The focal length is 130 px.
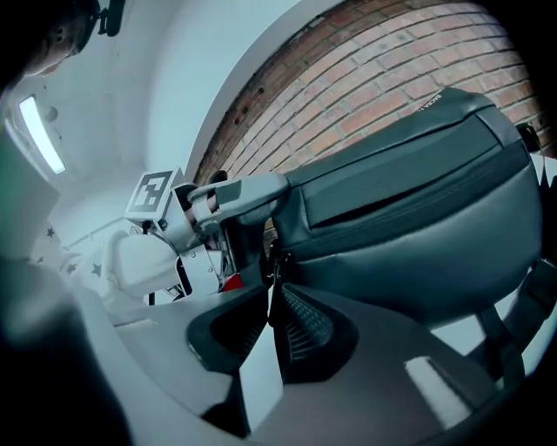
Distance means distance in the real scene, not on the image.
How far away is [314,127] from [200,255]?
0.49m

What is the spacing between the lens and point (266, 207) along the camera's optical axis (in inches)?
5.82

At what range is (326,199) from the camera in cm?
11.2

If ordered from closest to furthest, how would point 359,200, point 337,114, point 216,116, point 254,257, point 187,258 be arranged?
point 359,200, point 187,258, point 254,257, point 337,114, point 216,116

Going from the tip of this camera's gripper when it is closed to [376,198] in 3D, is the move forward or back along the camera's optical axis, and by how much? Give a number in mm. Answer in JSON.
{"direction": "back", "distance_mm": 19}

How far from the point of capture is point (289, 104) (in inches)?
15.25

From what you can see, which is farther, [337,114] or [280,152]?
[280,152]

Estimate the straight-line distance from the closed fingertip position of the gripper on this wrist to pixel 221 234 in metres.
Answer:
0.08

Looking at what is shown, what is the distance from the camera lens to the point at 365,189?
0.09 metres

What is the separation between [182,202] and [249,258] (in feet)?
0.33

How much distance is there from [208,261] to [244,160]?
0.61 metres

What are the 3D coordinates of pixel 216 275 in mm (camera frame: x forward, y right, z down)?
(117, -61, 54)

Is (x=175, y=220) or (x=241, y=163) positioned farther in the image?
(x=241, y=163)

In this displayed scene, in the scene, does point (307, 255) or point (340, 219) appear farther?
point (307, 255)

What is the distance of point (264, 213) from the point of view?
5.90 inches

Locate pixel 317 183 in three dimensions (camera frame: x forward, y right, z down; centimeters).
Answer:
(12.2, 3.8, -3.7)

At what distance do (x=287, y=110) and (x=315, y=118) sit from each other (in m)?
0.12

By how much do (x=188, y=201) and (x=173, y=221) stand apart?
29 millimetres

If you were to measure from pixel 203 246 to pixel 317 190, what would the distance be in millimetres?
126

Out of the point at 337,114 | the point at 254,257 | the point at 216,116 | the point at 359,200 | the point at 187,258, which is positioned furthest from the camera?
the point at 216,116

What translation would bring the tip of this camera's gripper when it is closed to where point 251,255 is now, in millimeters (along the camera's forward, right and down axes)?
(49, -25, -11)

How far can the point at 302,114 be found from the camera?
38.2 centimetres

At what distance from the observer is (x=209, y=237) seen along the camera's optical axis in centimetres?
14.3

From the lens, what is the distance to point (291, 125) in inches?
16.51

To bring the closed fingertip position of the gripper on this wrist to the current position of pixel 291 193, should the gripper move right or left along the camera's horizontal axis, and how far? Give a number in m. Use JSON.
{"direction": "right", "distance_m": 0.022}

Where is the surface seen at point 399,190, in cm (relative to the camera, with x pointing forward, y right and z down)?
(7.7, 9.0, -2.3)

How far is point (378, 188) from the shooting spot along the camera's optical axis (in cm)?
8.8
